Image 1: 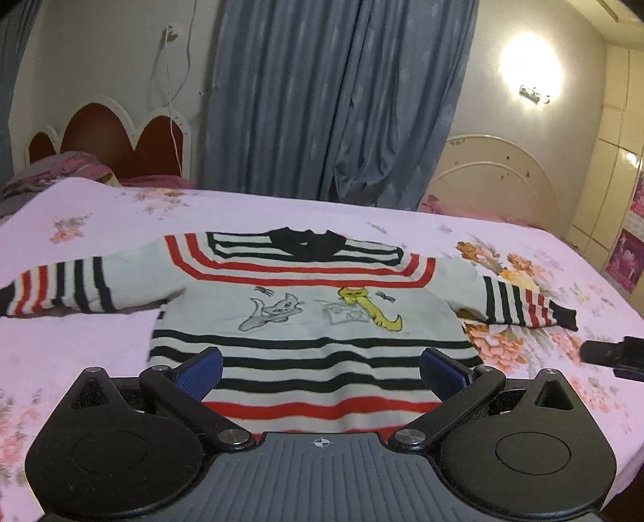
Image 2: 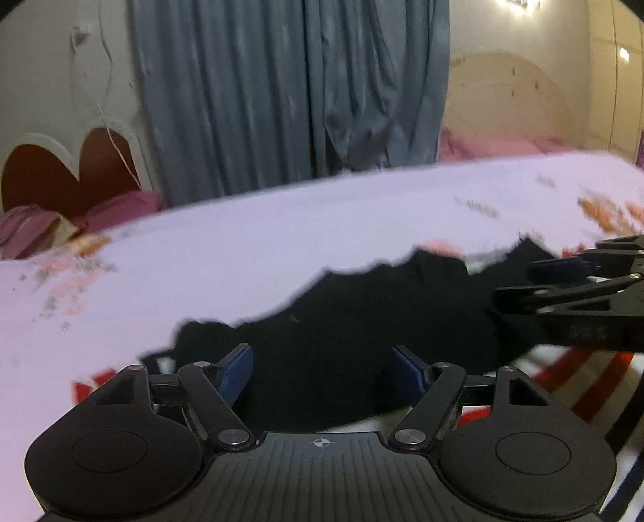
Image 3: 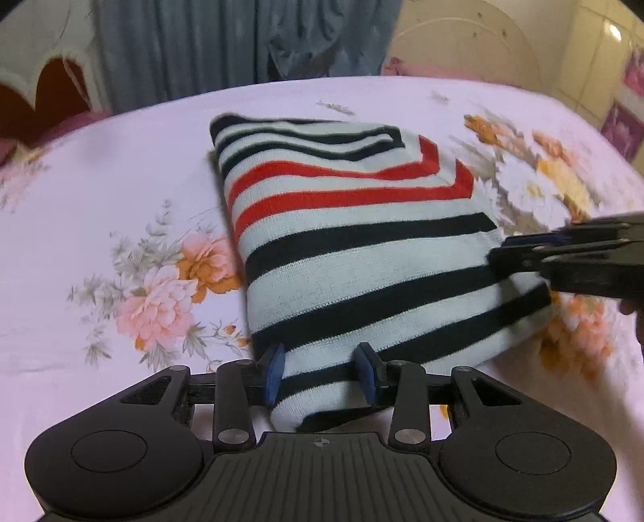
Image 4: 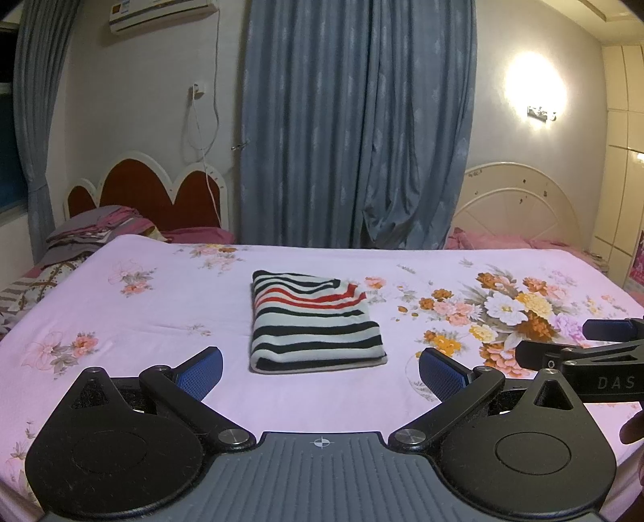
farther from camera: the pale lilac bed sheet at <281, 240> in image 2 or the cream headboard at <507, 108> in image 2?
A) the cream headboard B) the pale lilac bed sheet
A

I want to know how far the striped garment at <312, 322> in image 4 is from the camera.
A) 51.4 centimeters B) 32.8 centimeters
A

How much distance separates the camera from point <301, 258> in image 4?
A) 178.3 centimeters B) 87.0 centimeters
B

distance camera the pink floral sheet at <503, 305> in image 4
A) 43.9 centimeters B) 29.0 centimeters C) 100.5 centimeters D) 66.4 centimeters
D

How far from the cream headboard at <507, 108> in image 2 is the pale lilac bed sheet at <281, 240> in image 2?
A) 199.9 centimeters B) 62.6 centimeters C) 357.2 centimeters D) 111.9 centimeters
A

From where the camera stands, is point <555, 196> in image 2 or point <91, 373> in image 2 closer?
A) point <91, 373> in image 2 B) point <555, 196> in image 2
A

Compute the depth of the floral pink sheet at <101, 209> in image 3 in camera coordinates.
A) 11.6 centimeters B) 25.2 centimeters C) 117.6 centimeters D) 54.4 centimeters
B

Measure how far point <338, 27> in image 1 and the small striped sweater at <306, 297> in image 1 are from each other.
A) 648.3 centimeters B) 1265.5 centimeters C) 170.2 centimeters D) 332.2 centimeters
C

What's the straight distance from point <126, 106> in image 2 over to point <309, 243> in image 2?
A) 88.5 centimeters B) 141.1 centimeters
B

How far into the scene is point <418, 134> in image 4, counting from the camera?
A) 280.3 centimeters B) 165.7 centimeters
B

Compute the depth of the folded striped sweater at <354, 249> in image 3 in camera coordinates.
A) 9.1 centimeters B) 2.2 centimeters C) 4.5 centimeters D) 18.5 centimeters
D

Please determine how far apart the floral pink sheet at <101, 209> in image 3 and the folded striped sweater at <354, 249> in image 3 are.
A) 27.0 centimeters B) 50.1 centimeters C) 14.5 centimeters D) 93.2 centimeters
A

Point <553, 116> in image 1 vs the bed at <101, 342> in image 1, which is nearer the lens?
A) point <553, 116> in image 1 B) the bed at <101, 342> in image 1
B

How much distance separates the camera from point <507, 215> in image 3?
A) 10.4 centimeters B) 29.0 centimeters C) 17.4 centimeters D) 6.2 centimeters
B

